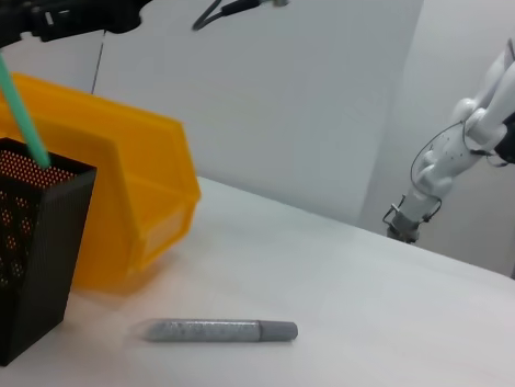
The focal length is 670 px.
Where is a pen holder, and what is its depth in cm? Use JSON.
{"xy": [3, 245], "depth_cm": 37.9}
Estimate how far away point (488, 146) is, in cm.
182.4
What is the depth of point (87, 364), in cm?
40.9
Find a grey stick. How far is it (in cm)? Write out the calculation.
Position in the image: (216, 331)
Endpoints: (137, 331), (297, 331)
Size in pixels = 297 − 137 = 160 px
True size ≈ 12.1 cm
Depth = focal length × true size ÷ size in pixels = 670 × 12.1 ÷ 160 = 50.7 cm
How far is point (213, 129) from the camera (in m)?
0.909
